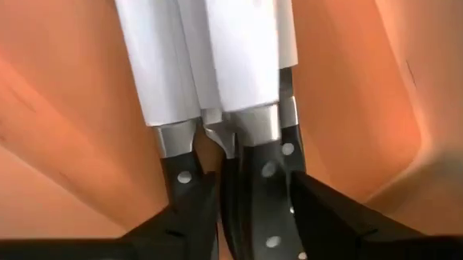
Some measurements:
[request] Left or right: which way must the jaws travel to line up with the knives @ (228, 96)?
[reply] left
